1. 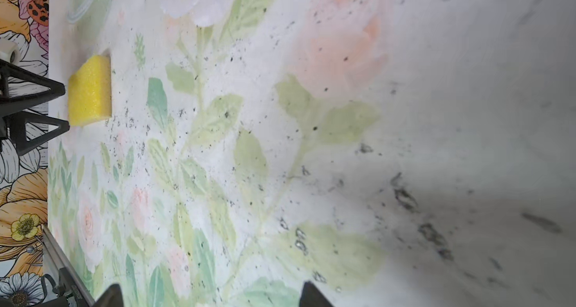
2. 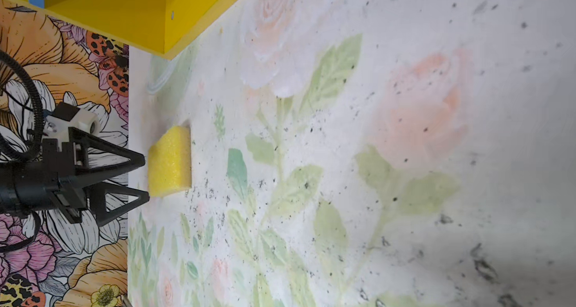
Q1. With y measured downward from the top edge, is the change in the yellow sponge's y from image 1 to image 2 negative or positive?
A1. positive

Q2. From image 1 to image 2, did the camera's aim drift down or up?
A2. up

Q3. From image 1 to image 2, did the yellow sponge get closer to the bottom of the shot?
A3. yes

